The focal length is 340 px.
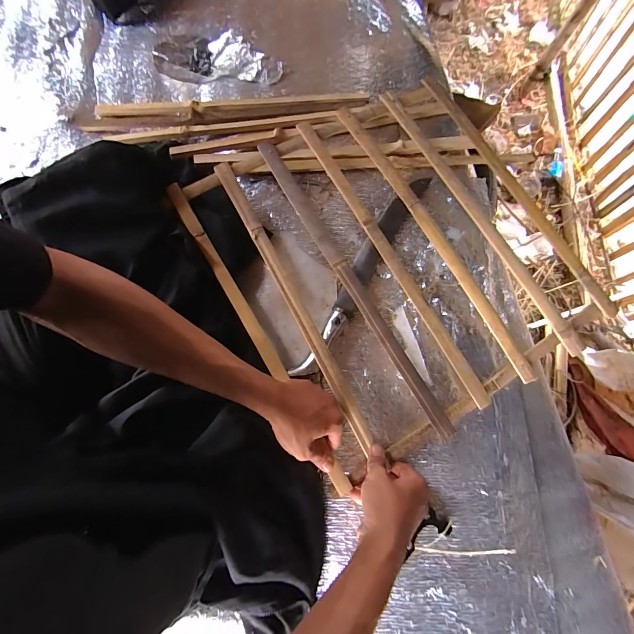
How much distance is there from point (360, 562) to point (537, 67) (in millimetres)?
2103

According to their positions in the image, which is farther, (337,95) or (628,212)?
(628,212)

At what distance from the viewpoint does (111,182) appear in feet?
1.562

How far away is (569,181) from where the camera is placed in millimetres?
1329

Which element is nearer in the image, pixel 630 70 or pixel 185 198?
pixel 185 198

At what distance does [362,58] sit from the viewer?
673mm

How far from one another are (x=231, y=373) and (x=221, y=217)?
0.287m

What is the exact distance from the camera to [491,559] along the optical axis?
1.470ft

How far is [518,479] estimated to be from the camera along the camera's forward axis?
0.476 metres

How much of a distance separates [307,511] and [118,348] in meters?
0.312

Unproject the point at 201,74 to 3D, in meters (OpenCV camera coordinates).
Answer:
(-0.225, -0.472, 0.664)

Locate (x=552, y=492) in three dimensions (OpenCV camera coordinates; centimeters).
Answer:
(34.4, 25.6, 48.5)

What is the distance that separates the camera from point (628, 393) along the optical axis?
3.166 ft

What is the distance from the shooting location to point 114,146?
0.482 m

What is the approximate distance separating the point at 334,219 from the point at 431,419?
350 mm

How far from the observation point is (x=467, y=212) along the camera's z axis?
0.566m

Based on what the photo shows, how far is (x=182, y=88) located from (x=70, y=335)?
1.905 feet

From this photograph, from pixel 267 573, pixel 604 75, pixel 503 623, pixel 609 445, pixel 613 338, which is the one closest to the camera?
pixel 267 573

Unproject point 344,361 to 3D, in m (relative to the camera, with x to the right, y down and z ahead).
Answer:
(0.044, 0.068, 0.517)

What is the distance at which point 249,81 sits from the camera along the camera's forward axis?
0.650m

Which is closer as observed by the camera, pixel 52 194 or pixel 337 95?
pixel 52 194

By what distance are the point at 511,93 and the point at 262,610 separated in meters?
2.155

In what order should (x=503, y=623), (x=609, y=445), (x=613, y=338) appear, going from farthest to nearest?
(x=613, y=338) > (x=609, y=445) > (x=503, y=623)
